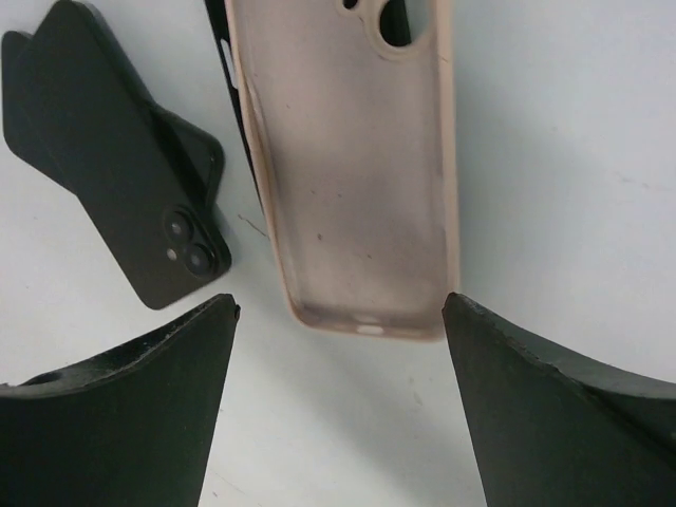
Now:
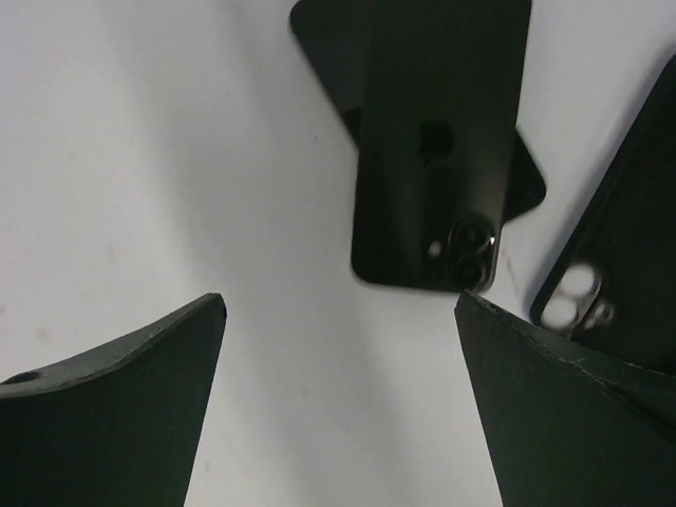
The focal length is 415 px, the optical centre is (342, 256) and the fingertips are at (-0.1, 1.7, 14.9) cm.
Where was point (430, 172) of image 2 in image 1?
[127, 196]
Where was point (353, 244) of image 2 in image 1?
[133, 286]
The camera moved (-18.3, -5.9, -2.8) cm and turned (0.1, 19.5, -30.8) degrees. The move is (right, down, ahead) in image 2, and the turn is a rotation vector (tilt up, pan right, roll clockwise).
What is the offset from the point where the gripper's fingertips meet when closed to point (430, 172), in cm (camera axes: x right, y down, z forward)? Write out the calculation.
Match in image 1: (127, 196)
Lens distortion: small
Corrected for the turn = (127, 196) rotated by (-0.1, -19.5, 30.8) degrees = (-5, 9)
Shift in x = -5 - 430 = -435 px
Pixels from centre = -5 - 342 = -347 px
Depth = (focal length · move right - pixels from centre · move ahead) / shift = (415 · (-18.3) - (-347) · (-2.8)) / (-435) = (-7594.5 - 971.6) / (-435) = -8566.1 / (-435) = 19.7 cm
Right of the camera = (x - centre x) · depth / focal length = (430 - 342) · 19.7 / 415 = 4.2 cm
Down from the camera = (y - centre y) · depth / focal length = (172 - 256) · 19.7 / 415 = -4.0 cm
Offset = (right, down, depth) - fingertips = (4.2, -4.0, 19.7) - (-0.1, 1.7, 14.9) = (4.3, -5.7, 4.8) cm
Between the fingers? no
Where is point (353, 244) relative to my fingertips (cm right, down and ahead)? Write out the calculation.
Match in image 1: (133, 286)
Lens distortion: small
Corrected for the turn = (133, 286) rotated by (-0.1, -19.5, 30.8) degrees = (-63, 108)
Shift in x = -63 - 353 = -416 px
Pixels from centre = -63 - 342 = -405 px
Depth = (focal length · move right - pixels from centre · move ahead) / shift = (415 · (-18.3) - (-405) · (-2.8)) / (-416) = (-7594.5 - 1134) / (-416) = -8728.5 / (-416) = 21.0 cm
Right of the camera = (x - centre x) · depth / focal length = (353 - 342) · 21.0 / 415 = 0.6 cm
Down from the camera = (y - centre y) · depth / focal length = (244 - 256) · 21.0 / 415 = -0.6 cm
Offset = (right, down, depth) - fingertips = (0.6, -0.6, 21.0) - (-0.1, 1.7, 14.9) = (0.7, -2.3, 6.1) cm
Between the fingers? no
